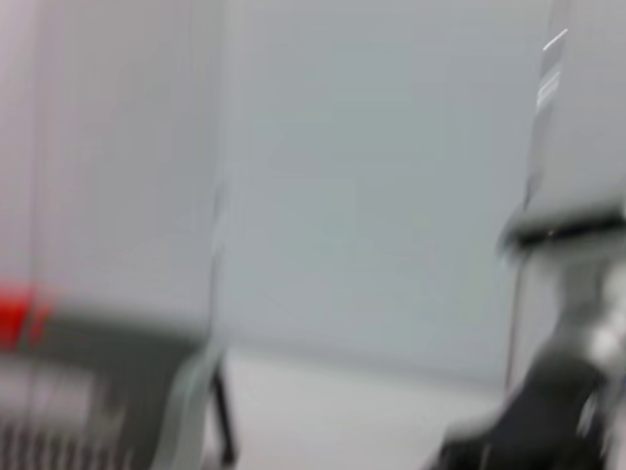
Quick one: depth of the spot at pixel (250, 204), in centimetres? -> About 100.6 centimetres
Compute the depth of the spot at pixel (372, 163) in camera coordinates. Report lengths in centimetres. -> About 95.6 centimetres
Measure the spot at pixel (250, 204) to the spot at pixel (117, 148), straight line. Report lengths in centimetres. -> About 29.1 centimetres
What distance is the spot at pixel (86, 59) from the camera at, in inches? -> About 26.5 inches
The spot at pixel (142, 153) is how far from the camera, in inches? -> About 30.8 inches
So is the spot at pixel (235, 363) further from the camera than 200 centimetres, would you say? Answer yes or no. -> No
